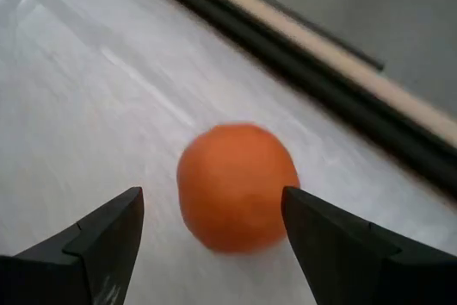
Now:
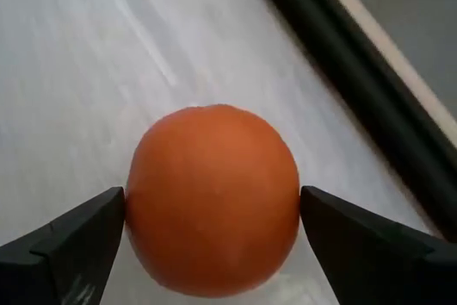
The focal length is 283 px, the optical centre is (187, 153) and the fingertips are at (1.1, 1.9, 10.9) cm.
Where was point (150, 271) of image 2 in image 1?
[200, 240]
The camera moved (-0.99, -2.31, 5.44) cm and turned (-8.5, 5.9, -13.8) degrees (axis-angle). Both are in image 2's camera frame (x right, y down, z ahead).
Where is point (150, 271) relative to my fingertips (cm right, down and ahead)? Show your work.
Same point in image 1: (200, 240)
Lens distortion: small
Corrected for the turn = (200, 240) rotated by (8.5, -5.9, 13.8) degrees = (156, 193)
Parallax in y = 193 − 271 = -78 px
Pixels from centre = 193 − 153 = 40 px
Depth = (focal length × move down − pixels from centre × move ahead) / parallax = (283 × (-2.31) − 40 × 5.44) / (-78) = (-653.73 − 217.6) / (-78) = -871.33 / (-78) = 11.2 cm
Right of the camera = (x − centre x) × depth / focal length = (150 − 187) × 11.2 / 283 = -1.5 cm
Down from the camera = (y − centre y) × depth / focal length = (271 − 153) × 11.2 / 283 = 4.7 cm
From the fingertips = (right, down, depth) − fingertips = (-1.5, 4.7, 11.2) − (1.1, 1.9, 10.9) = (-2.6, 2.8, 0.3) cm
Between the fingers? no
